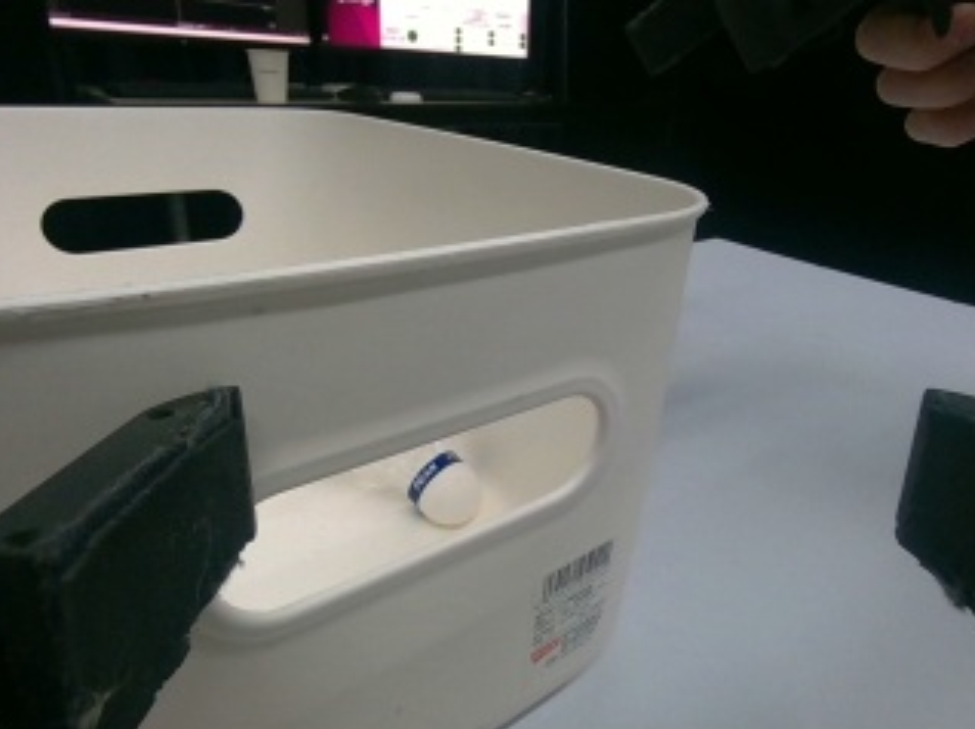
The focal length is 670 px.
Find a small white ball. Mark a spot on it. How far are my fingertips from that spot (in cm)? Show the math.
Where the fingertips would meet: pixel (572, 412), depth: about 11.4 cm
Small white ball: pixel (449, 491), depth: about 27.1 cm
Forward = object depth - fingertip depth = 27.1 - 11.4 = 15.7 cm
Right of the fingertips: about -3.7 cm
Down from the fingertips: about 4.3 cm
Distance = sqrt(forward^2 + right^2 + down^2) = sqrt(15.7^2 + (-3.7)^2 + 4.3^2) = 16.7 cm
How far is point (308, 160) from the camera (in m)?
0.33
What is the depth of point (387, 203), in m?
0.30
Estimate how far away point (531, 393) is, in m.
0.14
